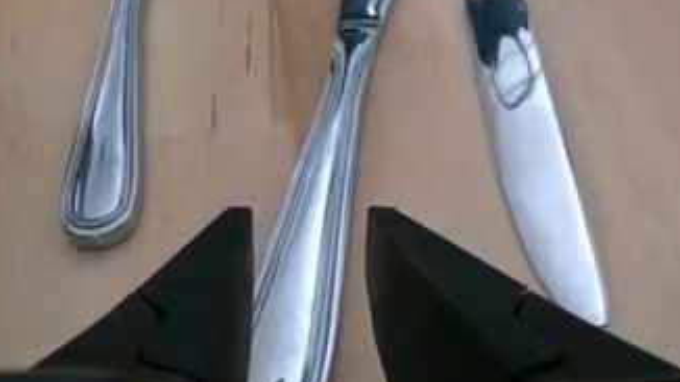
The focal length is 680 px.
Test item: indicate whether the silver table knife located at (x=532, y=163) is located left or right of the gripper. Answer: right
how far ahead of the gripper tips is the silver table knife located at (x=532, y=163) along its axis
Give it in centimeters. Answer: approx. 4.9 cm
